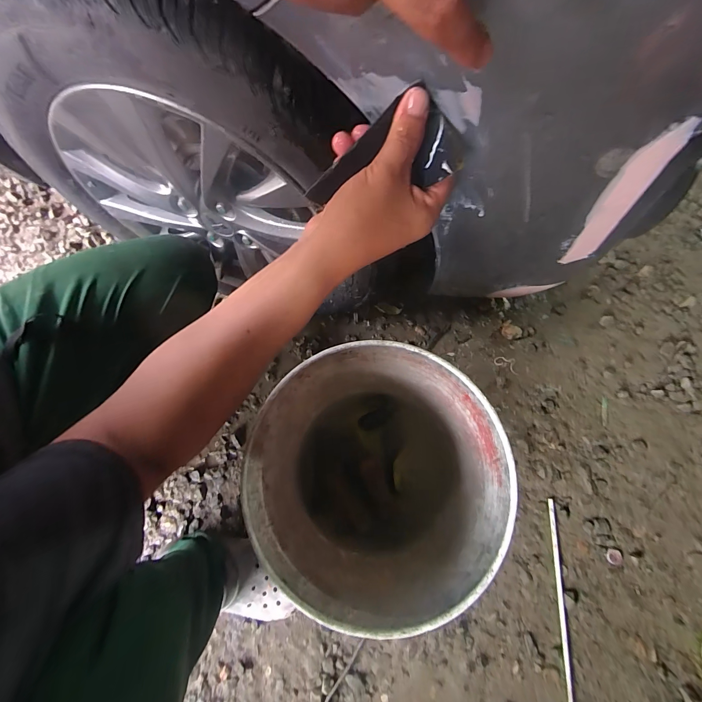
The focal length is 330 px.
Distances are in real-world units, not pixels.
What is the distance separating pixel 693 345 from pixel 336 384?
785mm

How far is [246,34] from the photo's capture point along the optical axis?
25.9 cm

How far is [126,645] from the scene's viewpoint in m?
0.321

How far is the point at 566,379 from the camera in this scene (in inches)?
27.13

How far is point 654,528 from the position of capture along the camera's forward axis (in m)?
0.605

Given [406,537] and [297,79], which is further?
[406,537]

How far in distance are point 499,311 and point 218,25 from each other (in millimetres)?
672

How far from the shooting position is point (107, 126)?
372mm

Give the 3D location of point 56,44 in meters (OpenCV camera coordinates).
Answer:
(-0.250, -0.260, 0.276)

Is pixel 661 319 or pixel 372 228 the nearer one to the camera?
pixel 372 228

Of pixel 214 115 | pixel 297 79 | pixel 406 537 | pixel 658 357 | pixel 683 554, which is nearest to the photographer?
pixel 297 79

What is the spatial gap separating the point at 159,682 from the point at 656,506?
0.818 m

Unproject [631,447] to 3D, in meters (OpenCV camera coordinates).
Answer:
(0.560, 0.192, 0.651)

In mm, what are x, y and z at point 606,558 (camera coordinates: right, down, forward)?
(468, 380, 598)

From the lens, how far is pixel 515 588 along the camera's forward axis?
591 mm

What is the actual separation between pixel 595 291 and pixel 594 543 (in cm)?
52.2

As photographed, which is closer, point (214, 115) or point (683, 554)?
point (214, 115)

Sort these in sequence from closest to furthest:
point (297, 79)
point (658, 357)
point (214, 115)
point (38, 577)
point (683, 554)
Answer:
point (38, 577)
point (297, 79)
point (214, 115)
point (683, 554)
point (658, 357)

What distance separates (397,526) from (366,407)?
209 millimetres

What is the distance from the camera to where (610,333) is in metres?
0.717

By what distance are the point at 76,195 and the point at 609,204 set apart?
720 mm

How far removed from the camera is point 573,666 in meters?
0.550

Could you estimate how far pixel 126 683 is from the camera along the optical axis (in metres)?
0.290
